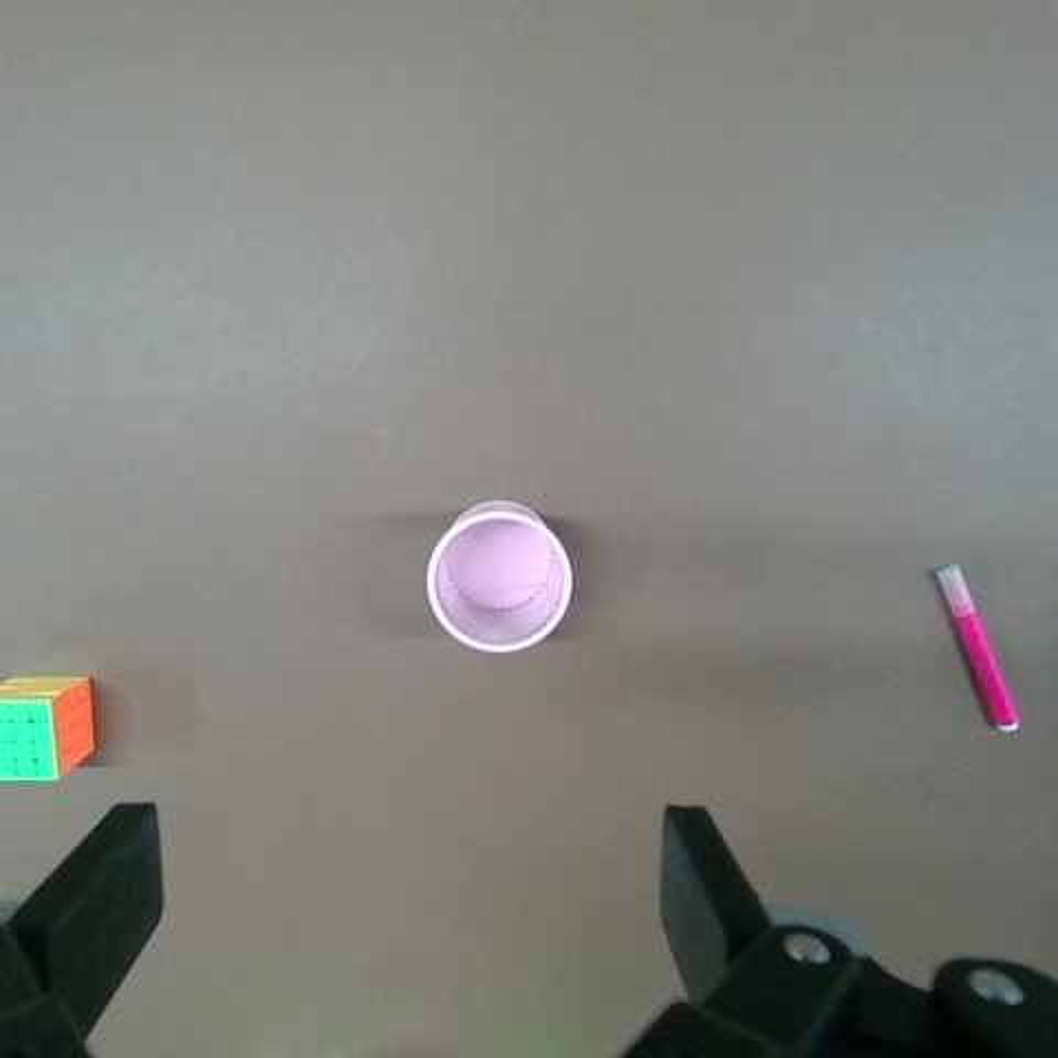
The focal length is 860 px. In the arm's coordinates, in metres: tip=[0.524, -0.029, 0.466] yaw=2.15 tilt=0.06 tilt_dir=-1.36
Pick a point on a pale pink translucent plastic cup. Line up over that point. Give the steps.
Pale pink translucent plastic cup: pixel (499, 576)
Spot straight below the gripper: (485, 583)
Gap right in the image ≈ 0.009 m
Gap up in the image ≈ 0.005 m
Image right, in the arm's axes = (cos(yaw), sin(yaw)) = (cos(2.15), sin(2.15)) = (-0.547, 0.837)
Image up, in the arm's axes = (-sin(yaw), cos(yaw)) = (-0.837, -0.547)
Move = gap right × image right + gap up × image up = 0.009 × (-0.547, 0.837) + 0.005 × (-0.837, -0.547) = (-0.009, 0.005) m
Goal = tip + move = (0.524, -0.029) + (-0.009, 0.005) = (0.515, -0.024) m
Distance to move = √((-0.009)² + 0.005²) = 0.010 m
Lined up to begin with (within 0.02 m)? 0.010 < 0.02, so yes
